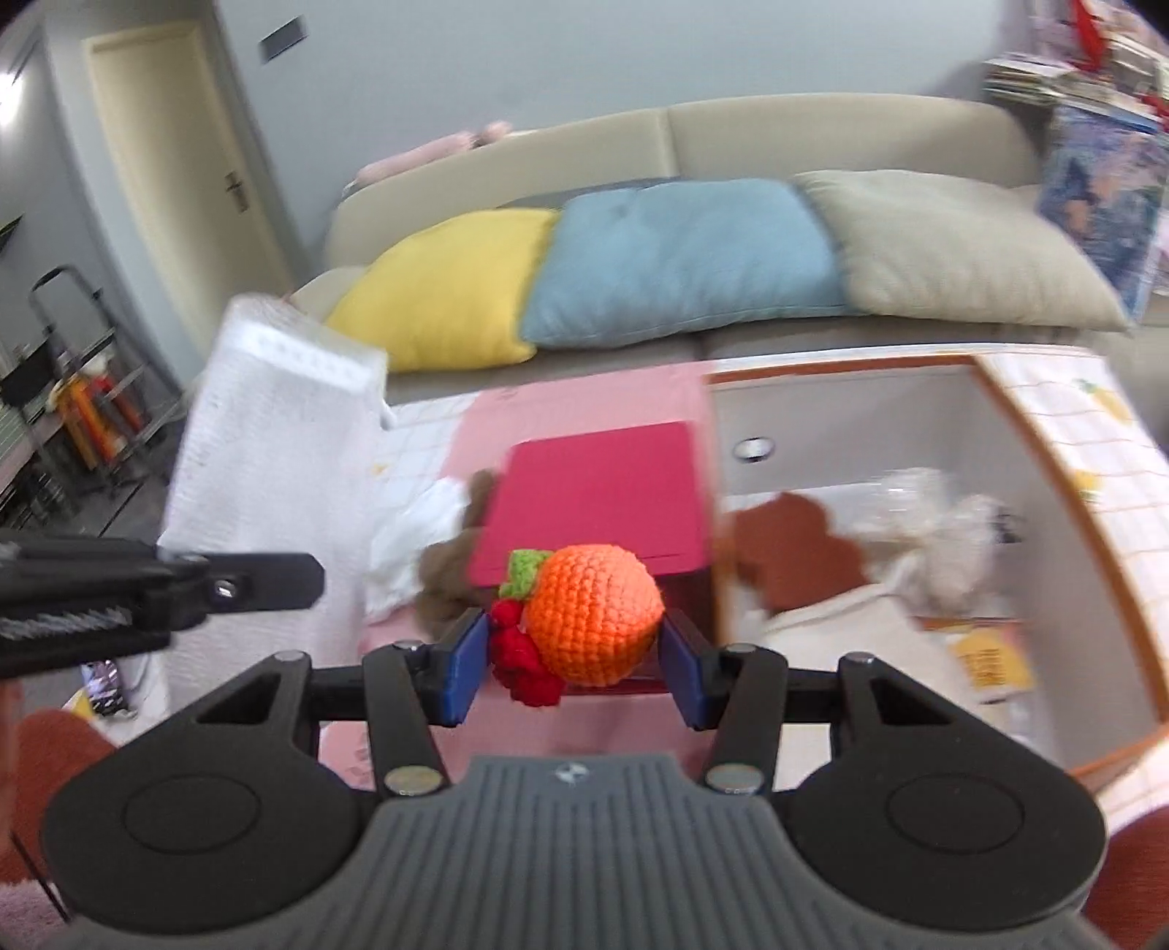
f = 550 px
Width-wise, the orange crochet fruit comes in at 3.0 centimetres.
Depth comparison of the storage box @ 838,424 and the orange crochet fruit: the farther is the storage box.
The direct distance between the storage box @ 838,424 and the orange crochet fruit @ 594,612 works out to 31.8 centimetres.
